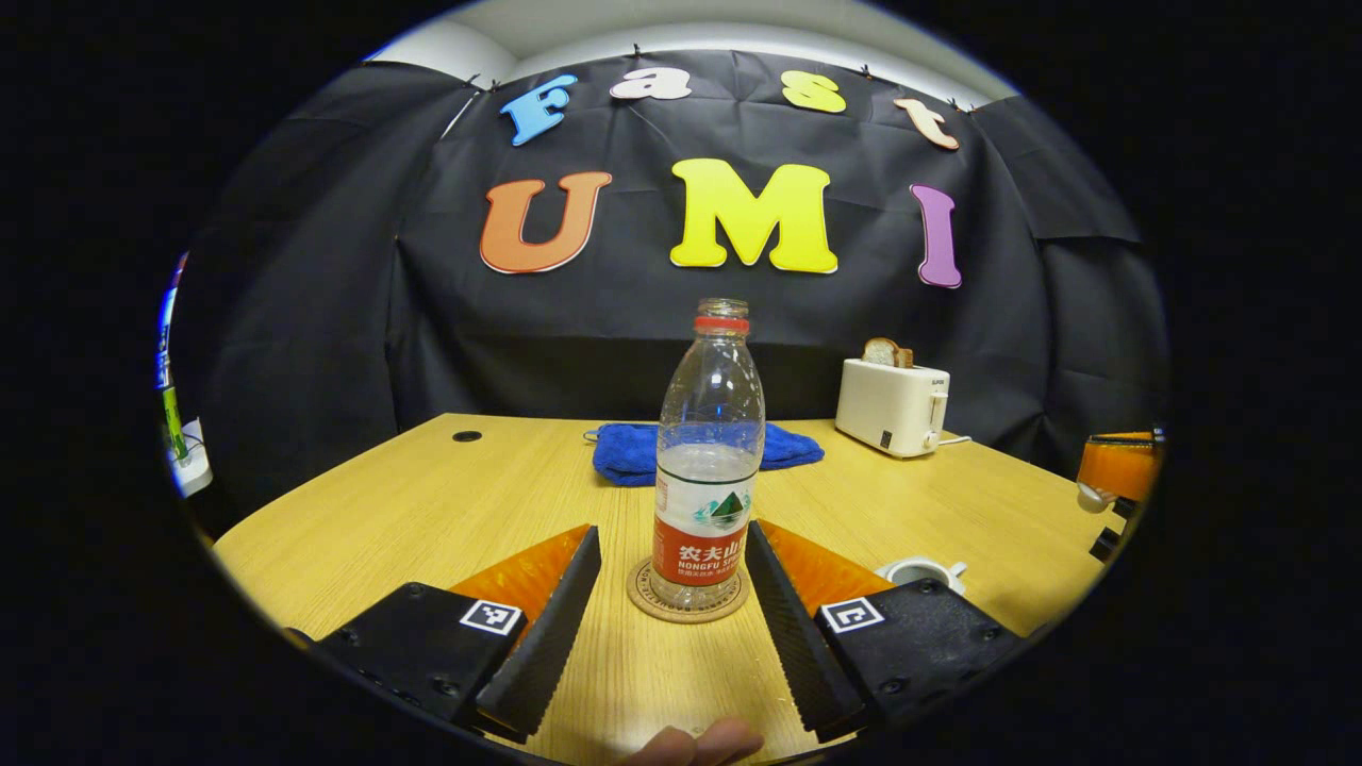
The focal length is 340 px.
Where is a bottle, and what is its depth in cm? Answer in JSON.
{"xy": [711, 423], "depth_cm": 15.7}
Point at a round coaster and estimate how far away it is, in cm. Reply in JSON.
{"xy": [641, 592], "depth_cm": 19.0}
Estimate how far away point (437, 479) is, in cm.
32.7
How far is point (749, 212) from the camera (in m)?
0.56
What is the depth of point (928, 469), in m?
0.39
